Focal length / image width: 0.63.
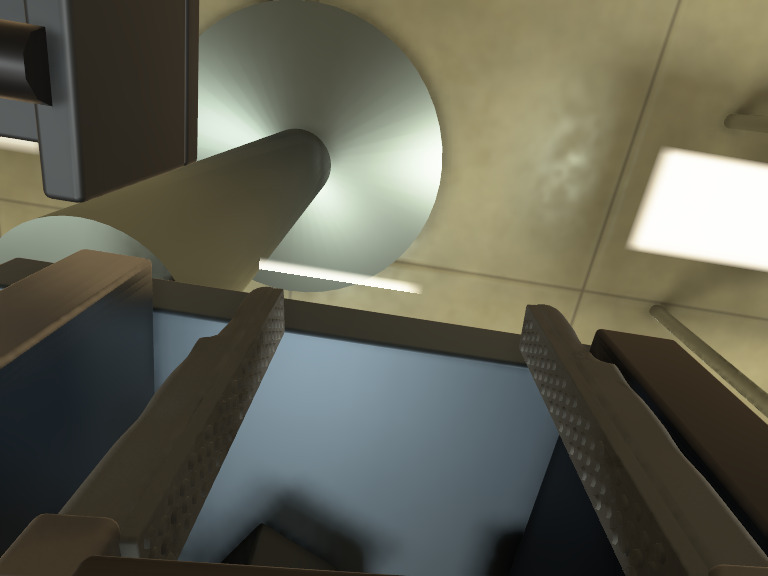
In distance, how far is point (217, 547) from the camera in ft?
0.738

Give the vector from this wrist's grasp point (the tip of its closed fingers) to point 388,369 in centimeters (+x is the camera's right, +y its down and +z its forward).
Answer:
(-0.5, 2.1, 2.0)

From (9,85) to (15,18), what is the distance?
0.084 meters

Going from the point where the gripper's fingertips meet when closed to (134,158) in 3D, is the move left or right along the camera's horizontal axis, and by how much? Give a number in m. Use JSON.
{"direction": "left", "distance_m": 0.077}

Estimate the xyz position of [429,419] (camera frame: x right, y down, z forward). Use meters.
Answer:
(0.018, 0.052, 0.196)

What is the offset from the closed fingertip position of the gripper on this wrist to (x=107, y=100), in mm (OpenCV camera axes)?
(-75, -57, -46)

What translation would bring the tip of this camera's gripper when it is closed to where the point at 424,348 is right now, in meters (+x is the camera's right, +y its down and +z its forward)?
(0.009, 0.012, 0.017)

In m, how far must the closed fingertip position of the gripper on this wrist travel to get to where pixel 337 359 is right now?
0.035

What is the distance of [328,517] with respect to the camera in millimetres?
216

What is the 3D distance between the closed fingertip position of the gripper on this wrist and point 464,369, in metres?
0.037

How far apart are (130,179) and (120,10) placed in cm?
4.2

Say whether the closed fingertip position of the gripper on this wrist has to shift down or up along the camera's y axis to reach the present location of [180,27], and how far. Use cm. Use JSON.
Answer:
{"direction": "up", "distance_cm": 9.3}

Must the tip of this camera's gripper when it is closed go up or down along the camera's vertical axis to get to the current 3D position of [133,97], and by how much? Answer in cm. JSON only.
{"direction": "up", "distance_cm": 6.2}

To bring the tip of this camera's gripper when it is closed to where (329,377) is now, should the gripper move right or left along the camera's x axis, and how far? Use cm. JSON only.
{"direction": "left", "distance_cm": 2.8}

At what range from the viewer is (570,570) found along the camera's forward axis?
0.169 metres

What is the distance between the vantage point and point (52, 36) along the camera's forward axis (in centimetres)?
10.5

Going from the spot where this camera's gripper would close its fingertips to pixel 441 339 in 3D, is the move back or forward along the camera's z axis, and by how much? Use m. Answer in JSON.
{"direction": "forward", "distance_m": 0.026}

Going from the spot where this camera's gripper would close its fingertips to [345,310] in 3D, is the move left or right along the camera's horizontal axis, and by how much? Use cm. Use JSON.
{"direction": "left", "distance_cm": 2.3}

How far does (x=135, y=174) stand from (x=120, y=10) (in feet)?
0.136

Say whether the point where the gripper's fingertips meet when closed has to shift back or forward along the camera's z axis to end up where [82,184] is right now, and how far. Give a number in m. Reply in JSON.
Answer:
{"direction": "back", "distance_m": 0.050}
